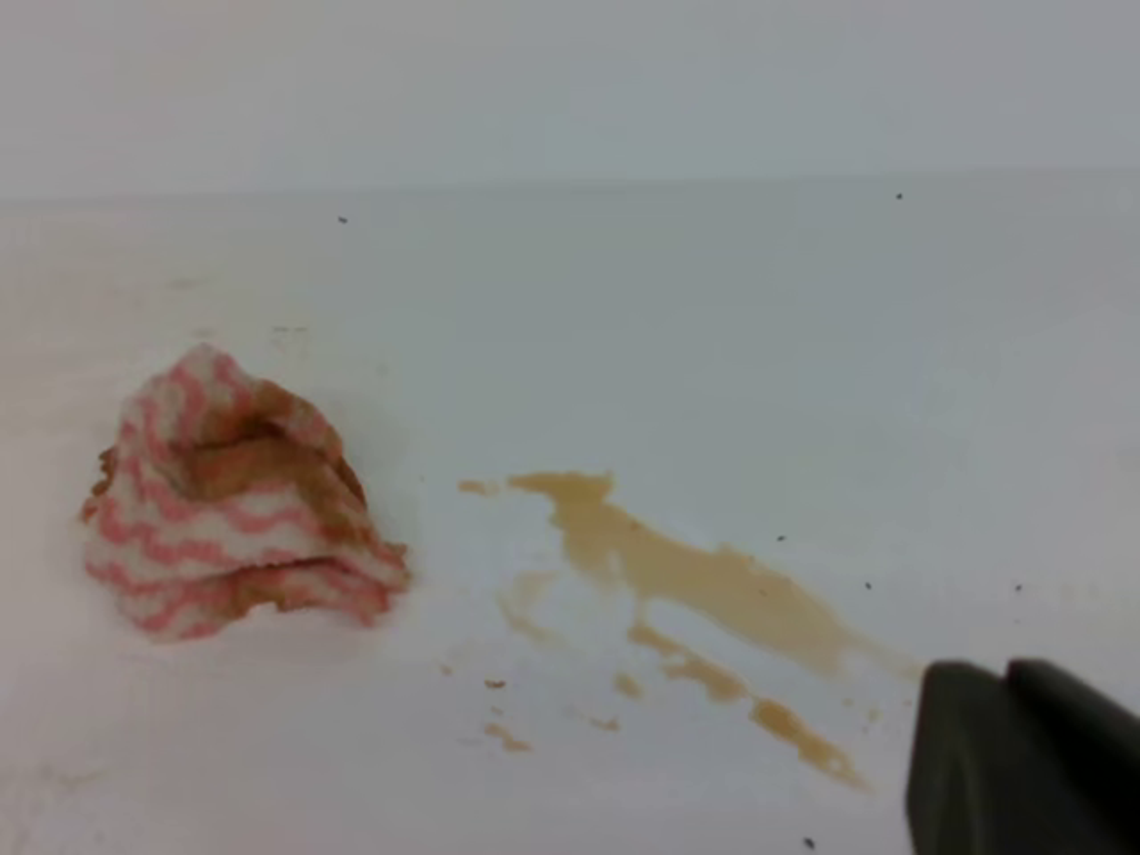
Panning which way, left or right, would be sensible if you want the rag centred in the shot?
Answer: left
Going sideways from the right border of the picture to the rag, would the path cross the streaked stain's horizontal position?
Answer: yes
